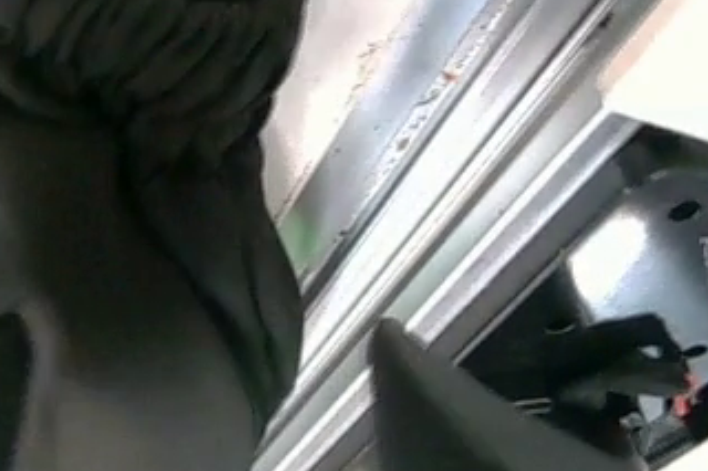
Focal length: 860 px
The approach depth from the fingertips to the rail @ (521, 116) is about 0.049 metres.
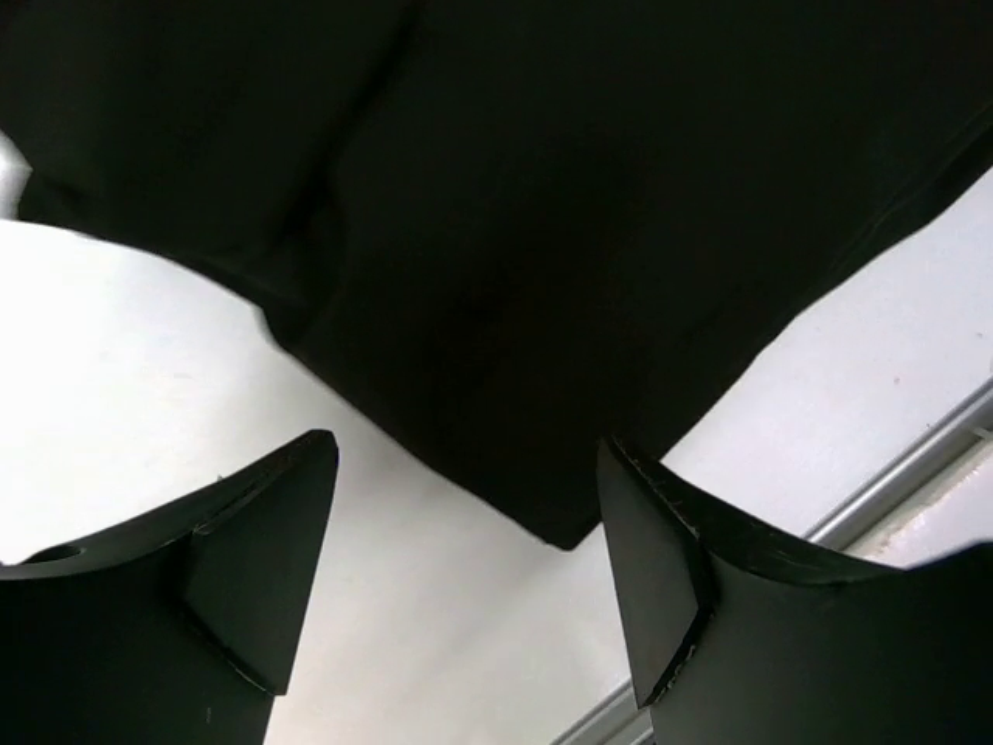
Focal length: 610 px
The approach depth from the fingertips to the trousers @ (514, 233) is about 0.079 metres.
